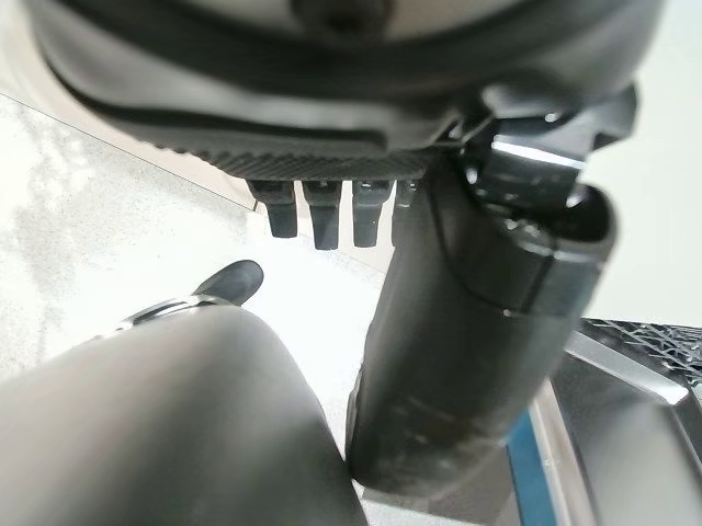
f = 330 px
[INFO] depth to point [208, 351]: 8 centimeters
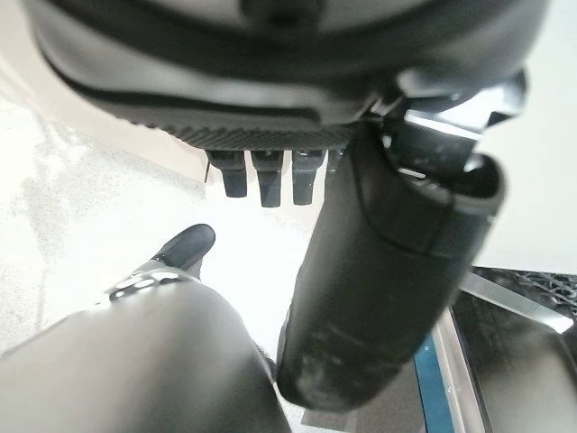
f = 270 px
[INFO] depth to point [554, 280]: 65 centimeters
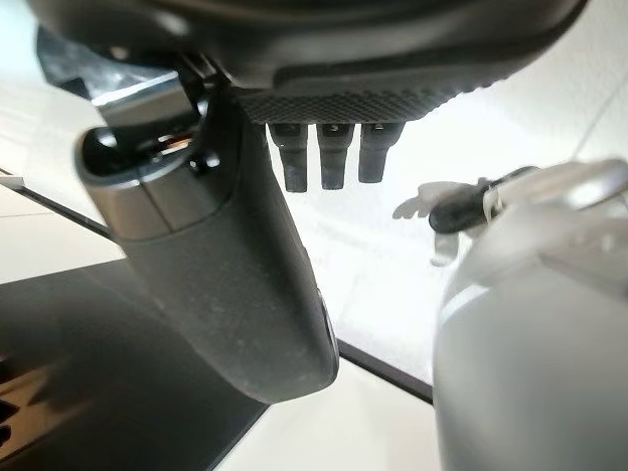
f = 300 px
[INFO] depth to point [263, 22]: 5 centimeters
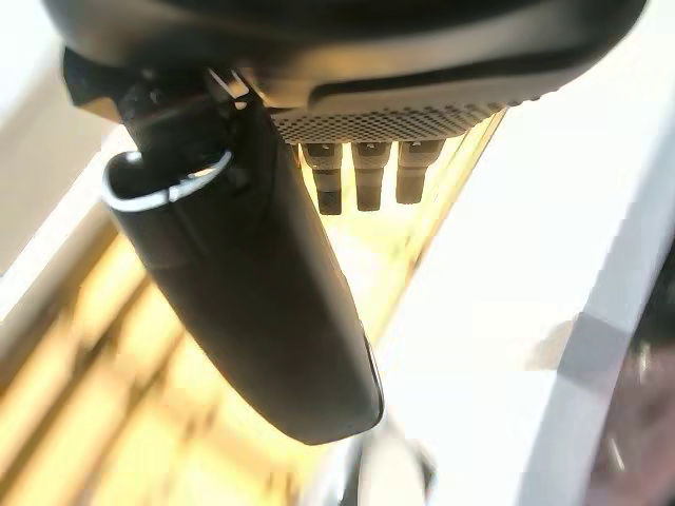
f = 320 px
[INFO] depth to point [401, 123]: 7 centimeters
